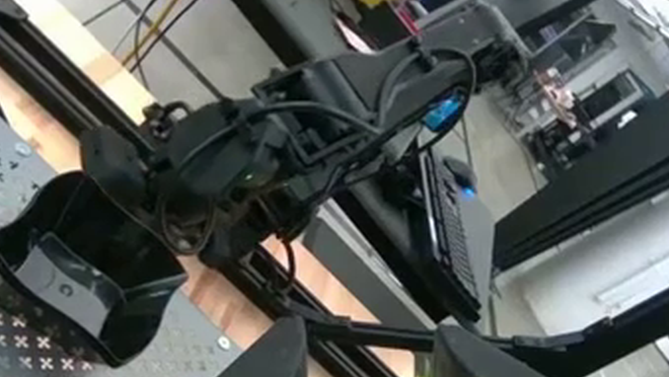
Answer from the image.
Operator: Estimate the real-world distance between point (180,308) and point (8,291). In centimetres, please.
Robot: 12.6cm
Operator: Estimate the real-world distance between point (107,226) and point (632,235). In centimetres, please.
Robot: 401.9cm
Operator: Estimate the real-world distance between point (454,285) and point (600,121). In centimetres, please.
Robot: 373.8cm
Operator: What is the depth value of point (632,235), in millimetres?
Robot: 3871mm
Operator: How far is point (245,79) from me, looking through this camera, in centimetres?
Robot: 327.8cm
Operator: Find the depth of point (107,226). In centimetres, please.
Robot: 35.2cm
